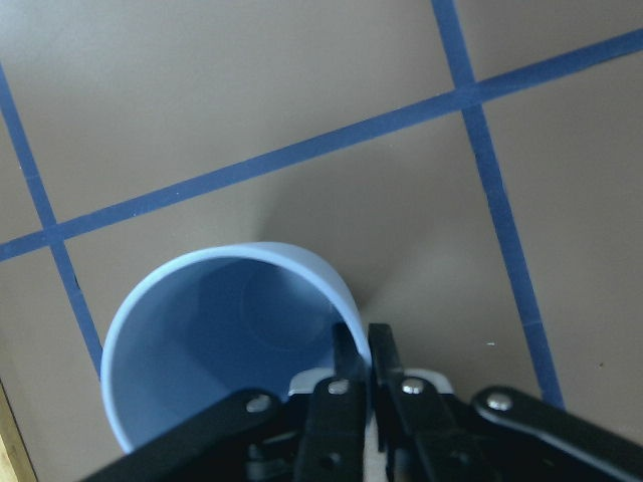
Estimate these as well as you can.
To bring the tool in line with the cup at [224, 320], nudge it left.
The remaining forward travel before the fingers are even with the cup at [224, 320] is 5.7 centimeters.
